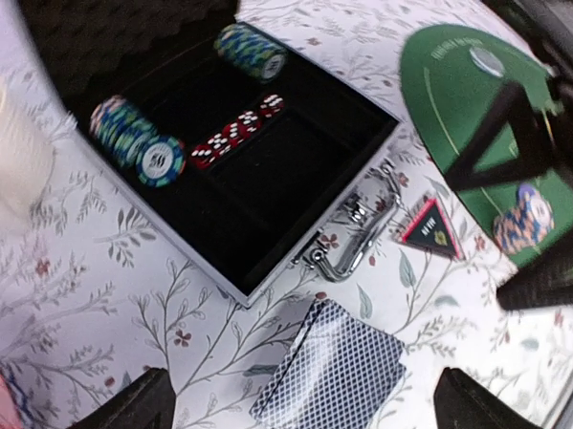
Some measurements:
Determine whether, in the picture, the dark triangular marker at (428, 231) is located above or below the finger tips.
In the picture, the dark triangular marker at (428, 231) is above the finger tips.
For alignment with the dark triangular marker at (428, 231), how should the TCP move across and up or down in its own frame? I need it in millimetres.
Move 104 millimetres right and 31 millimetres down.
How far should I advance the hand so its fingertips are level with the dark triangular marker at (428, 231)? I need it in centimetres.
That'd be 17.2 centimetres.
